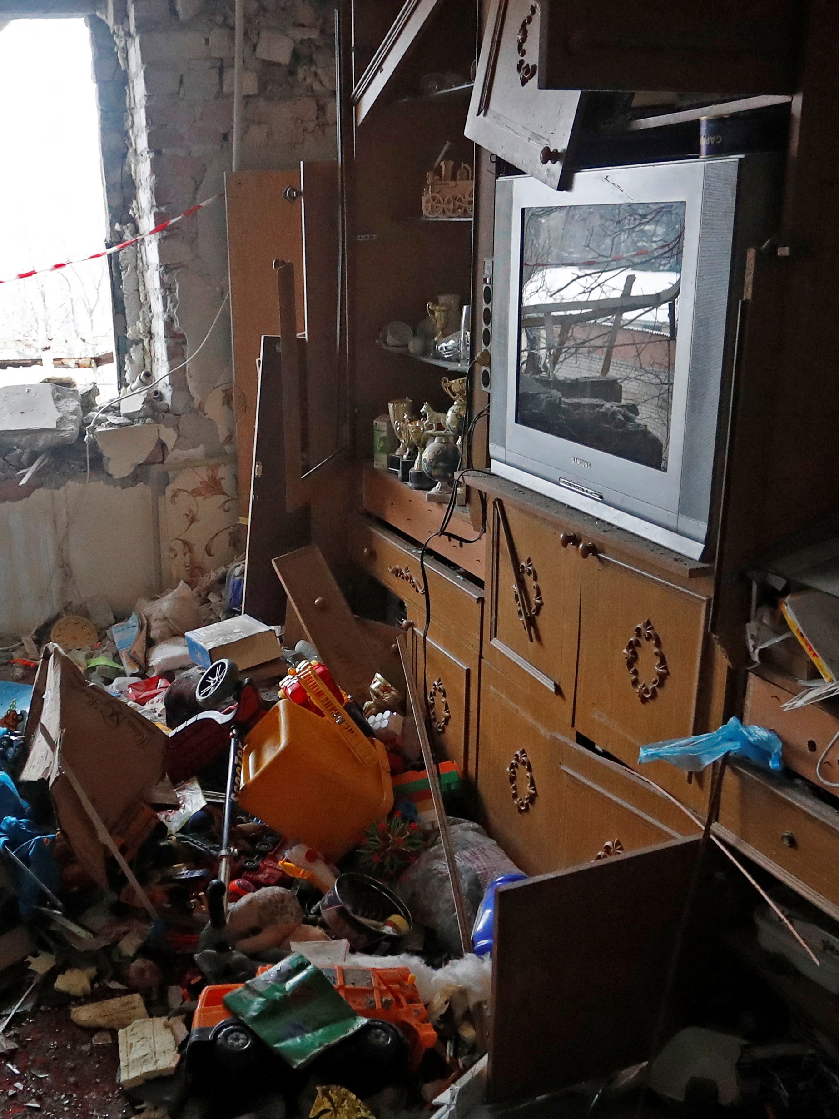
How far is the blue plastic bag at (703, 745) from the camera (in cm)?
162.3
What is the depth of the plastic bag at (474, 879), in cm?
238.5
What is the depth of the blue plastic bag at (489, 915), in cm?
212.9
